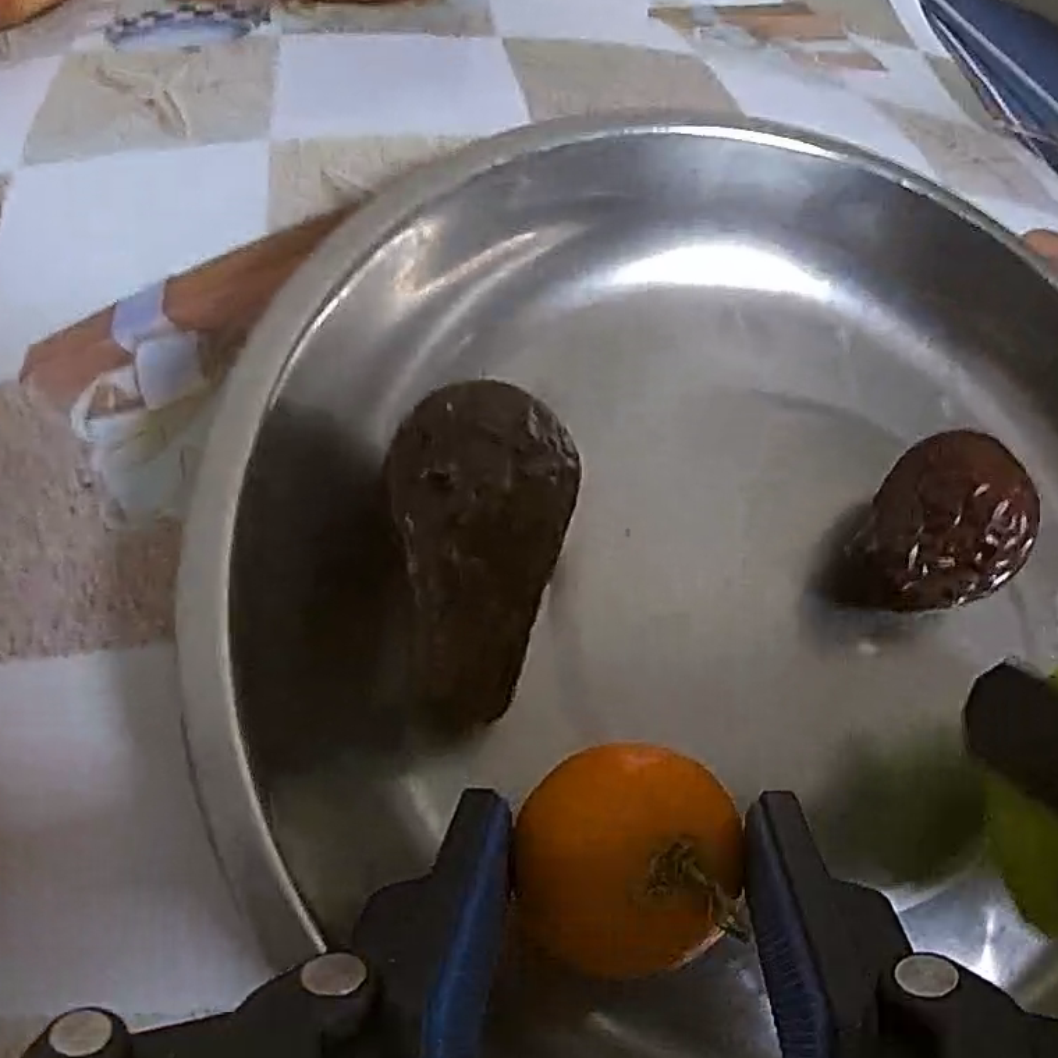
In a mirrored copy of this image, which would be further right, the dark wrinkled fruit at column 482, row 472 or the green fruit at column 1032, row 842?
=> The dark wrinkled fruit.
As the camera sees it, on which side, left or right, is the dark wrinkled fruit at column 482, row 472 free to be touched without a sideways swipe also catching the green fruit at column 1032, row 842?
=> Left.
